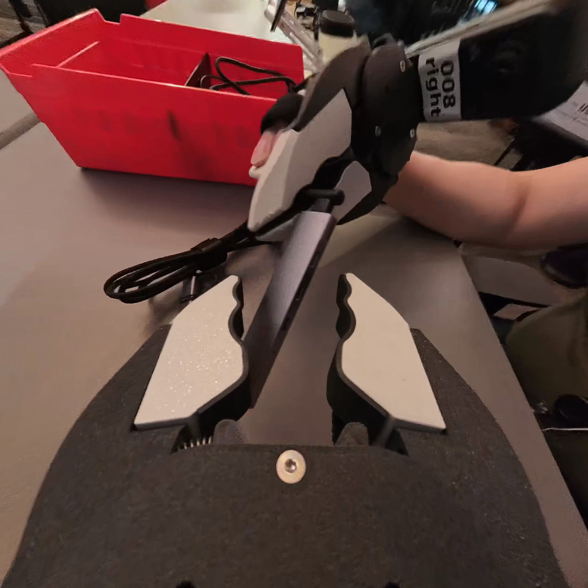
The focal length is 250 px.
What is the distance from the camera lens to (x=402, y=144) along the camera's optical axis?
17.7 centimetres

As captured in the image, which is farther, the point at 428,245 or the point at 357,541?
the point at 428,245

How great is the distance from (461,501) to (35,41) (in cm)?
46.3

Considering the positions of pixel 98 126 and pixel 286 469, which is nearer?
pixel 286 469

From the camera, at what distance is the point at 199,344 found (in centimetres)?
8.2

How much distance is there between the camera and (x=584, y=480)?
0.808ft

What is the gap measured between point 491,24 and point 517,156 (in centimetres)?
293.4

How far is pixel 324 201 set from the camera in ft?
0.43

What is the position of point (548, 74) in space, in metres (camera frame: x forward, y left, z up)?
(0.111, -0.115, 0.099)

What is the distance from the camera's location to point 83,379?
0.18 m

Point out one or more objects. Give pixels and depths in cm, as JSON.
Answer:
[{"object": "table", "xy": [96, 223], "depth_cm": 25.9}, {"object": "hub", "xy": [295, 285], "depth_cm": 12.3}, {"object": "red bin", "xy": [151, 111], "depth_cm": 24.5}]

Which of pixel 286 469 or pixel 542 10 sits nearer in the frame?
pixel 286 469

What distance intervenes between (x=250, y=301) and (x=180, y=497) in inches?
7.44

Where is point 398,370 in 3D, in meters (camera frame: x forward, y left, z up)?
(0.075, -0.032, -0.023)

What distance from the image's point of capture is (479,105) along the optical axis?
0.467ft

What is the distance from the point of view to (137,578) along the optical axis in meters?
0.04

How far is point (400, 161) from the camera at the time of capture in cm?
18.1

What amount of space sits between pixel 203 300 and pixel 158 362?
3.4 centimetres
